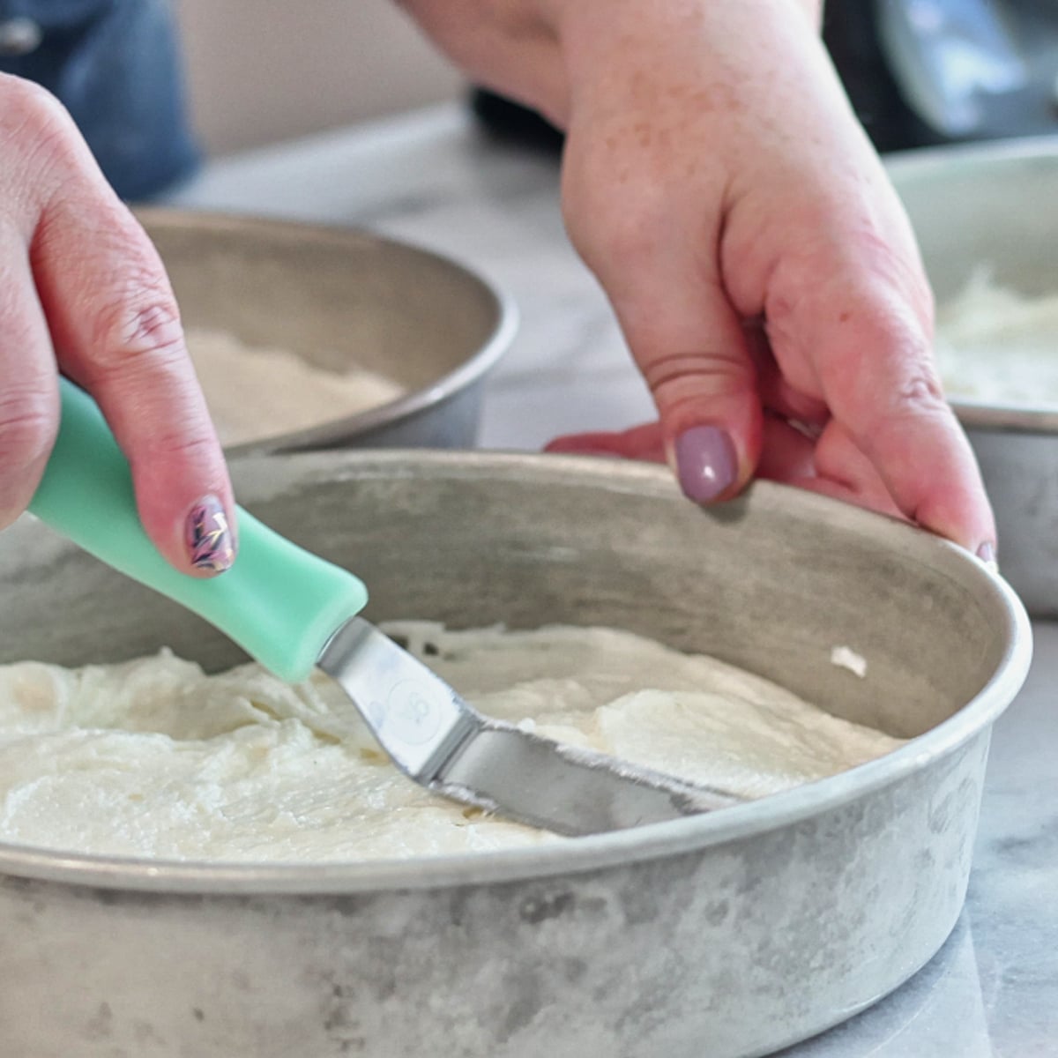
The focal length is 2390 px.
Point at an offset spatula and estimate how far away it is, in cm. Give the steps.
Pixel: (353, 654)
Edges: (51, 464), (675, 818)
Size in pixels = sqrt((675 - 51)^2 + (818 - 464)^2) = 717 px
Actual size: about 15.4 cm
Distance from the camera = focal length * actual size / size in pixels = 2390 * 15.4 / 717 = 51.3 cm
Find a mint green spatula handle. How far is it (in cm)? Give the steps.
Pixel: (233, 601)
Edges: (52, 461), (328, 636)
Size in pixels = sqrt((328 - 52)^2 + (636 - 461)^2) = 327 px
Actual size: about 7.0 cm
Distance from the camera = focal length * actual size / size in pixels = 2390 * 7.0 / 327 = 51.2 cm
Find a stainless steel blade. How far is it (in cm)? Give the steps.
Pixel: (496, 750)
Edges: (318, 661), (728, 804)
Size in pixels = sqrt((728 - 318)^2 + (804 - 661)^2) = 434 px
Actual size: about 9.3 cm
Distance from the camera = focal length * actual size / size in pixels = 2390 * 9.3 / 434 = 51.2 cm
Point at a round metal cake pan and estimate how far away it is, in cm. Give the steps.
Pixel: (344, 319)
Edges: (137, 215), (483, 380)
Size in pixels = sqrt((483 - 137)^2 + (380 - 215)^2) = 383 px
Actual size: about 12.7 cm
Distance from the camera = focal length * actual size / size in pixels = 2390 * 12.7 / 383 = 79.3 cm
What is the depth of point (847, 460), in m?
0.584
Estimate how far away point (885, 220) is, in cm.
59.4
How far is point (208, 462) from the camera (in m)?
0.489
